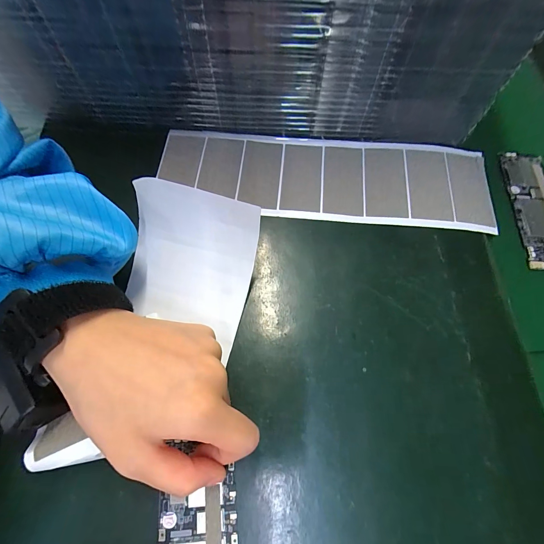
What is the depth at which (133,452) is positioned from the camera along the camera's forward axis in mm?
138

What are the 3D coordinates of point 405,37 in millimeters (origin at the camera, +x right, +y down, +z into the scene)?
(90, -157, 217)

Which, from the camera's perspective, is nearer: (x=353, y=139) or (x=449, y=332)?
(x=449, y=332)

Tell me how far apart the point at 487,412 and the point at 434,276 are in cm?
10.0

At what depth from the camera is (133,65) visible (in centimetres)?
24.6

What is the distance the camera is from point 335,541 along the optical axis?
0.165 m

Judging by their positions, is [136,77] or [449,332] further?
[136,77]

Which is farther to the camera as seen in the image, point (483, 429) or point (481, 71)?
point (481, 71)

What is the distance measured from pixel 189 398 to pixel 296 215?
0.173 meters

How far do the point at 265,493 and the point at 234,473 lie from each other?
0.022 metres

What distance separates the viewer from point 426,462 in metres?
0.183

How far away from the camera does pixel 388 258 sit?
0.246 m

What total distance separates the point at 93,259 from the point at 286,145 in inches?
7.81

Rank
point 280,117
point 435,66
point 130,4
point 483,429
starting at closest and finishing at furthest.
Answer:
point 483,429 < point 130,4 < point 435,66 < point 280,117

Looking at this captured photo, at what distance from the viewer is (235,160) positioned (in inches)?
12.31

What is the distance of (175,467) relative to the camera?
0.147 m

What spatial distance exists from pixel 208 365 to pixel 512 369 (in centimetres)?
21.0

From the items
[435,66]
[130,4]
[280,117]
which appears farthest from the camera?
[280,117]

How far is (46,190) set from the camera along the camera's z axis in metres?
0.180

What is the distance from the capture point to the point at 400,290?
0.235 metres

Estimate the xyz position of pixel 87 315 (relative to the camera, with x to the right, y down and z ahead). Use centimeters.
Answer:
(-9.8, 2.4, 15.6)

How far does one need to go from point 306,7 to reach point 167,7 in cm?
9.3

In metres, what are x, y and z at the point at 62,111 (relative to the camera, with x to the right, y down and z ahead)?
(-0.192, -0.145, 0.282)
